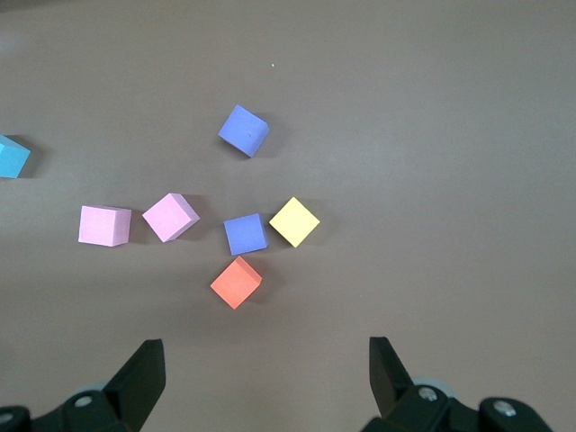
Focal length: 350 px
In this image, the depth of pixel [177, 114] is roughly 64.0 centimetres.
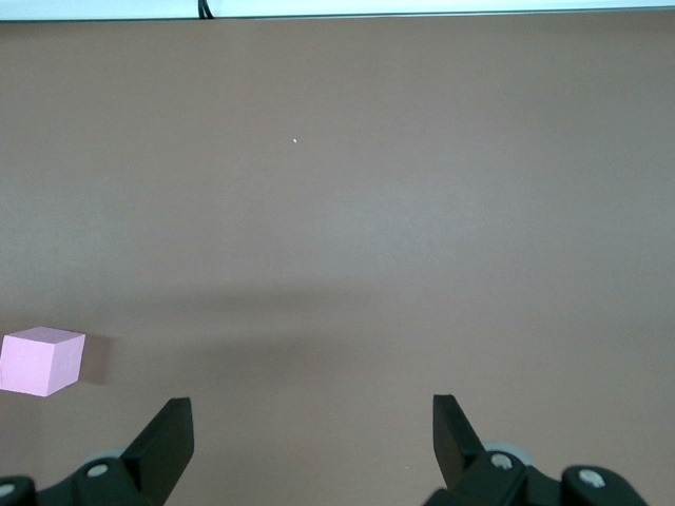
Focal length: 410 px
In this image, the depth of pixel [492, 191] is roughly 53.2 centimetres.
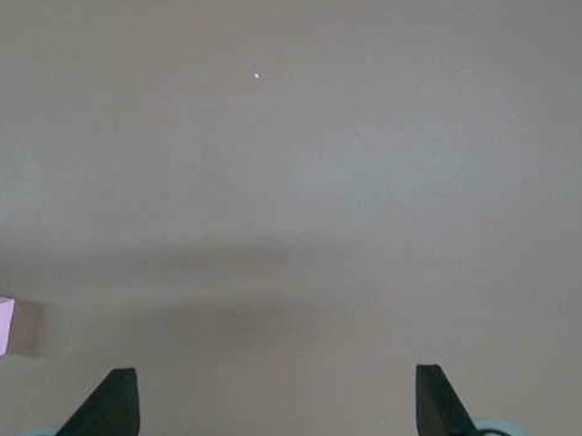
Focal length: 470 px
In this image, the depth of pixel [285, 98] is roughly 53.0 centimetres.
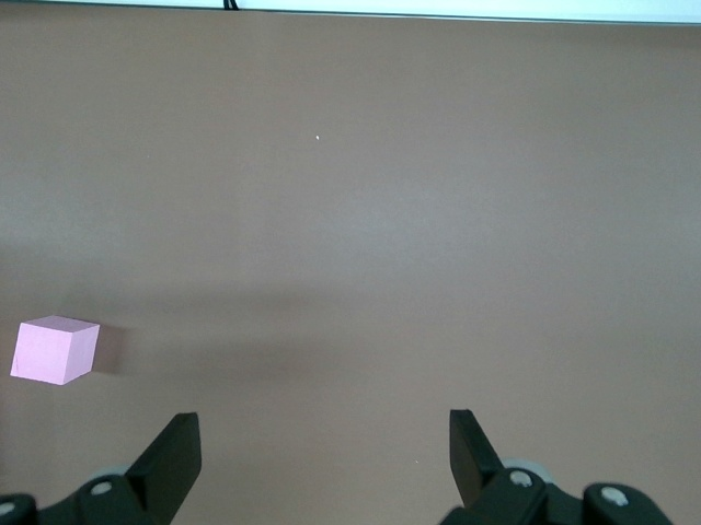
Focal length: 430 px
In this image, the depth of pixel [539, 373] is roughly 57.3 centimetres.
